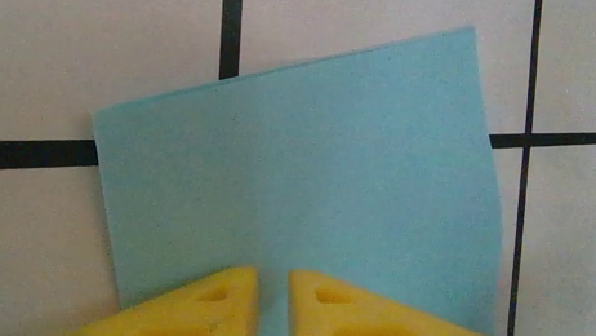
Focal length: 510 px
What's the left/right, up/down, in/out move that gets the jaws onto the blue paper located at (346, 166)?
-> 1.6 centimeters right, 1.4 centimeters up, 2.1 centimeters forward
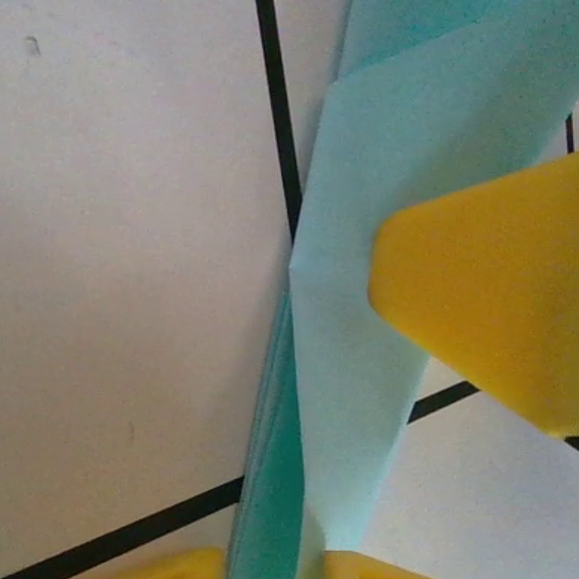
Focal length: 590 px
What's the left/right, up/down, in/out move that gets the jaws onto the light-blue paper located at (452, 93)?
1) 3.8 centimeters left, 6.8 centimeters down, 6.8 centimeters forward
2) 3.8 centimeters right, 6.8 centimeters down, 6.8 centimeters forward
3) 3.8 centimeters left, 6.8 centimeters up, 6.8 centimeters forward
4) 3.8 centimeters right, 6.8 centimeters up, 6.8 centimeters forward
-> 4
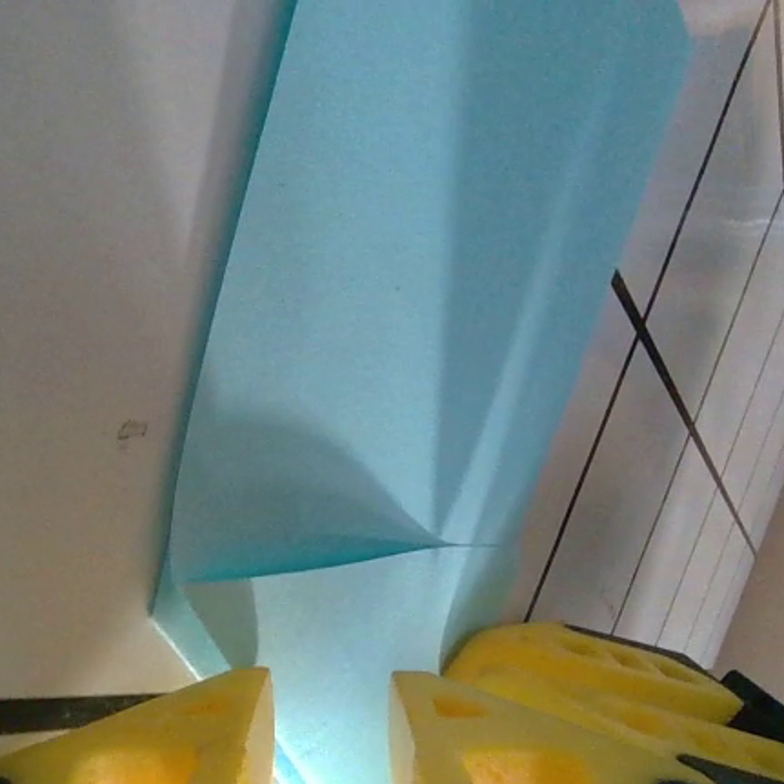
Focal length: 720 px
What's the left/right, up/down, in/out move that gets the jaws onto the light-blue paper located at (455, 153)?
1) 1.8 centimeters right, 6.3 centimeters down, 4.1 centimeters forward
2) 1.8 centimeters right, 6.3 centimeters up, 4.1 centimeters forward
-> 2
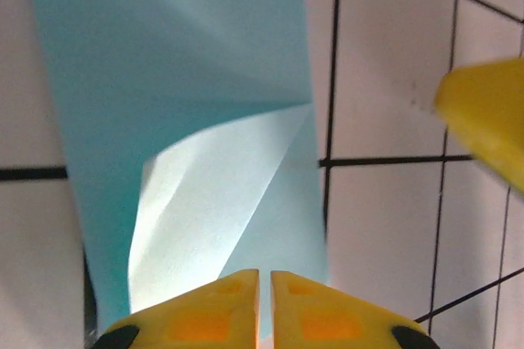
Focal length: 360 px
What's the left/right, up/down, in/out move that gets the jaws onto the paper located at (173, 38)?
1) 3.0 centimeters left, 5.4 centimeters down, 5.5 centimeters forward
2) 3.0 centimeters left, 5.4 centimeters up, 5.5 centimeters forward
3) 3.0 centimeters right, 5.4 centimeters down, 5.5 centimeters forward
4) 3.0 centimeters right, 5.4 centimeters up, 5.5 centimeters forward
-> 2
